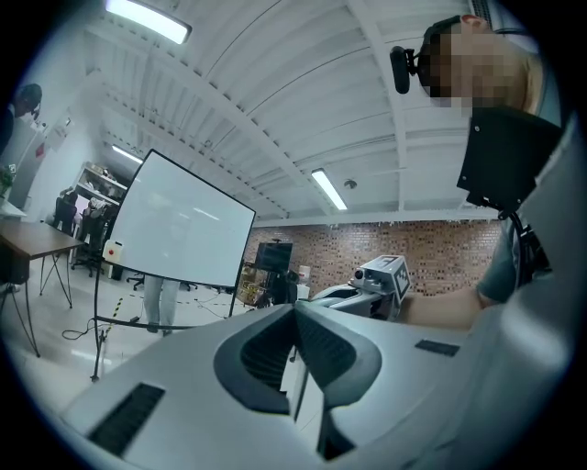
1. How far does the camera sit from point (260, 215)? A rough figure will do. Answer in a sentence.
The z-distance from the camera to point (260, 215) is 662 centimetres.
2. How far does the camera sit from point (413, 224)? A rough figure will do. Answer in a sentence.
The z-distance from the camera to point (413, 224) is 316 centimetres.
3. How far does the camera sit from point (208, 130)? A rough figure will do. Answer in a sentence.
The z-distance from the camera to point (208, 130) is 236 centimetres.
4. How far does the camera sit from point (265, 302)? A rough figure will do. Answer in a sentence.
The z-distance from the camera to point (265, 302) is 289 centimetres.
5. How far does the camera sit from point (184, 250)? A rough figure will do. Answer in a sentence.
The z-distance from the camera to point (184, 250) is 125 centimetres.
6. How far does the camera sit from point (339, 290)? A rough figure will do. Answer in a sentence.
The z-distance from the camera to point (339, 290) is 27 centimetres.
